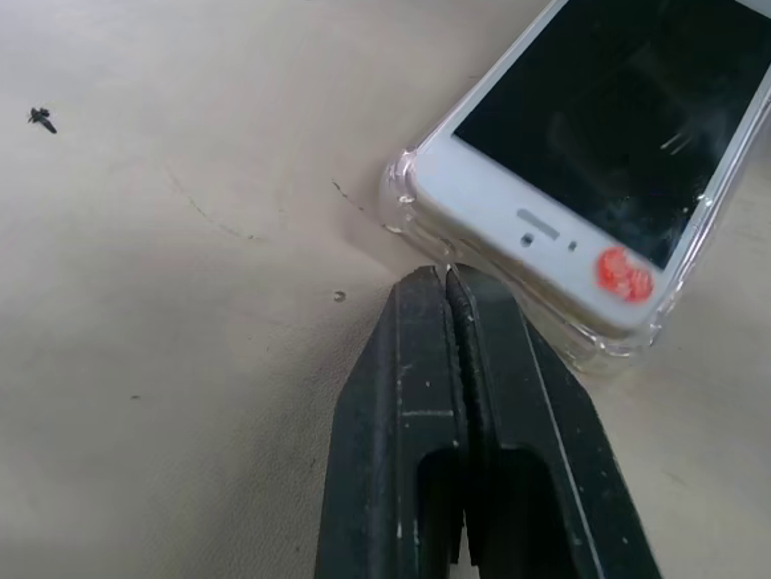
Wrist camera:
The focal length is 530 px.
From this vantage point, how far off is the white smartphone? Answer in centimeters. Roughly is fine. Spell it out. eleven centimetres
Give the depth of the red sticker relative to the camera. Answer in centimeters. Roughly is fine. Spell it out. ten centimetres
